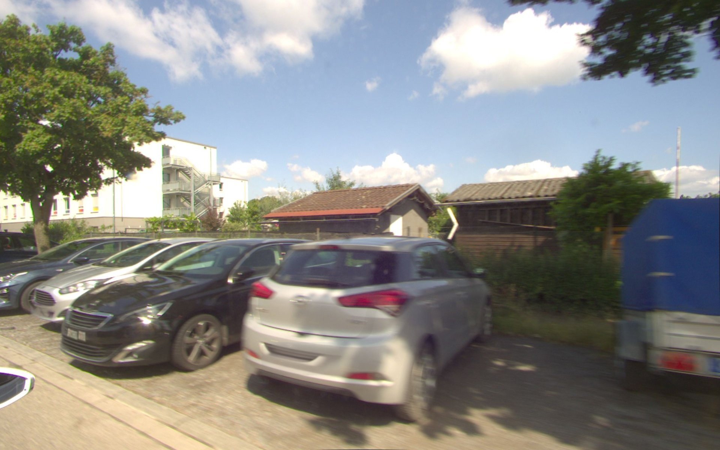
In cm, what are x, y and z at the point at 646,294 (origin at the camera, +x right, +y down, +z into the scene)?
(260, 54, 334)

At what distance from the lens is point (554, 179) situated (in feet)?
36.9

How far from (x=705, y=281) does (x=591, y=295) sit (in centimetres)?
479

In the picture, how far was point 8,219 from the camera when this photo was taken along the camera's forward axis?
2059 inches

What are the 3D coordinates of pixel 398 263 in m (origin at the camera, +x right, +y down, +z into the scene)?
(0.32, 0.25, 3.08)

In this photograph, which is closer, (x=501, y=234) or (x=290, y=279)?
(x=290, y=279)

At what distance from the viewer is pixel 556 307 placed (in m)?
7.45

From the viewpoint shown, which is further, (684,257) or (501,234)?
(501,234)

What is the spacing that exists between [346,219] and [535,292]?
257 inches

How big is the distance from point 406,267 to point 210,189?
48.1m

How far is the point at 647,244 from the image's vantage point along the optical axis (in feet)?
11.1

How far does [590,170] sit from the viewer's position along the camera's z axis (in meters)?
8.24

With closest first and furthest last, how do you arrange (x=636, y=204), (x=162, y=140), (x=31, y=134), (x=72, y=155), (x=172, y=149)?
(x=636, y=204) → (x=31, y=134) → (x=162, y=140) → (x=72, y=155) → (x=172, y=149)

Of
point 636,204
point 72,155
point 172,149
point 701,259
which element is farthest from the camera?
point 172,149

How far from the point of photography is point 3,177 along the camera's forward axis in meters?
8.80

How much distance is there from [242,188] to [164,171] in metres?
34.5

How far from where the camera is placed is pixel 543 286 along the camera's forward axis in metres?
7.52

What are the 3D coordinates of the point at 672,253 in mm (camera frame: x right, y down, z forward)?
(2434, 160, 2872)

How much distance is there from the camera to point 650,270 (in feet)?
10.5

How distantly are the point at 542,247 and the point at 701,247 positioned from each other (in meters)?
5.75

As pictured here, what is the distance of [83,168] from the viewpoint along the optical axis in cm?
1264

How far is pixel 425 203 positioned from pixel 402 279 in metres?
12.4

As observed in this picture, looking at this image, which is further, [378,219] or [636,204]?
[378,219]
